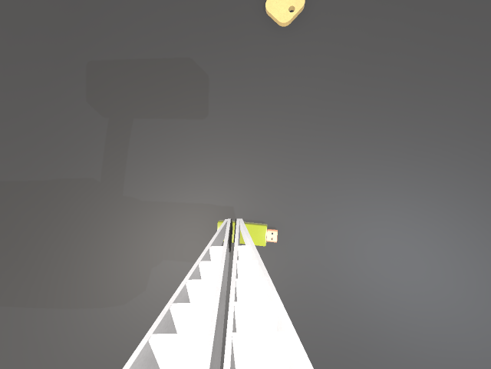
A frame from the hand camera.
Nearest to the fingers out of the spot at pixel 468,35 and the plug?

The plug.

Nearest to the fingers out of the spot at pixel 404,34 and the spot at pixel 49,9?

The spot at pixel 404,34.

